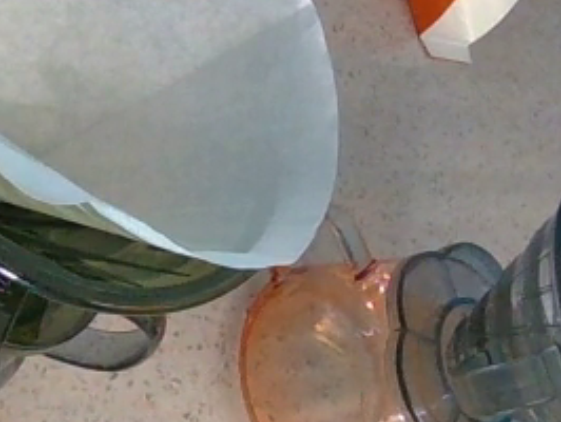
<question>Say which is more distant from the camera: the orange cup @ (327,385) or the spot at pixel (524,264). Tell me briefly.</question>
<answer>Farther: the orange cup @ (327,385)</answer>
<question>Find the distance between the spot at pixel (171,370) and the camera. Give it in inches. Tell me briefly.</question>
<answer>About 13.9 inches.</answer>
<question>Depth estimate for the spot at pixel (258,161), please. Give it in inches. Tell me briefly.</question>
<answer>7.2 inches.</answer>
